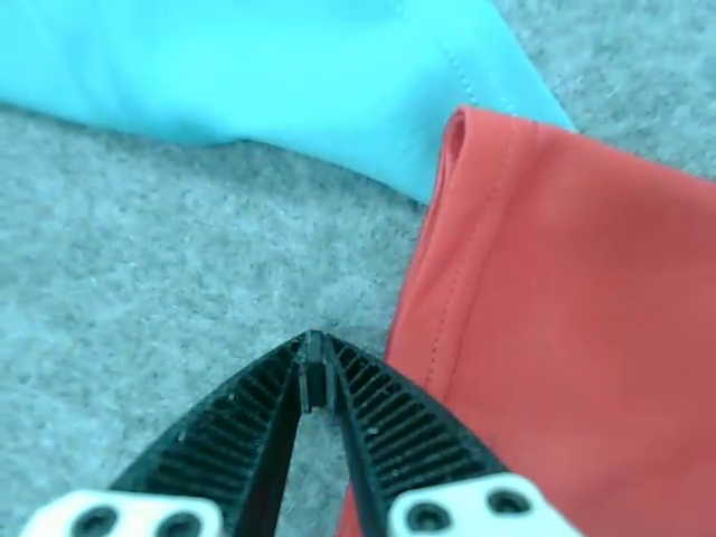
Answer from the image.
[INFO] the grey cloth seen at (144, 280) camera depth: 12.6 centimeters
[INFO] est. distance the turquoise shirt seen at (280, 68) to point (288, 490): 10.3 centimeters
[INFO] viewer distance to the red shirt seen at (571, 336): 12.5 centimeters
